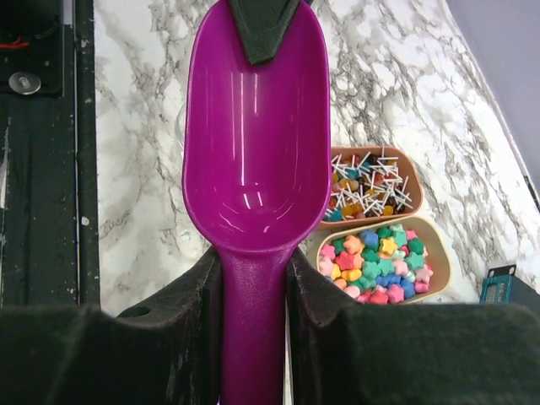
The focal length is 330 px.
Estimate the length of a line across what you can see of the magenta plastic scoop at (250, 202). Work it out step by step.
Actual span ≈ 5.4 cm
Endpoints: (185, 202), (327, 202)
Apparent span = 327 − 185 = 142 px
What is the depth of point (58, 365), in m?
0.032
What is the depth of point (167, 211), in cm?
37.7
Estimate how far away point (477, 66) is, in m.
0.687
